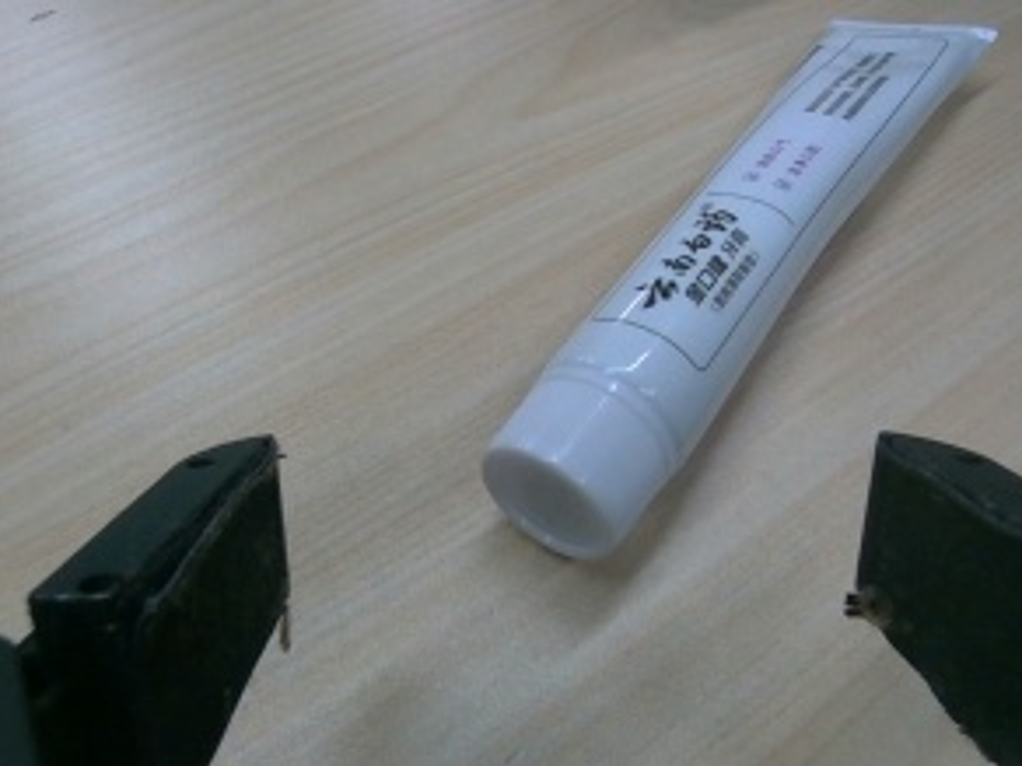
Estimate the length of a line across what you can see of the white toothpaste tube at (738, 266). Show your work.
Real size ≈ 2.8 cm
Opposite edges: (672, 217), (784, 301)
Size in the image = √((784 - 672)² + (301 - 217)²) = 140 px
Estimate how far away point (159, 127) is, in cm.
21.8
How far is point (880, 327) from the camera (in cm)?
16.9
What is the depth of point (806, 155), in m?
0.164
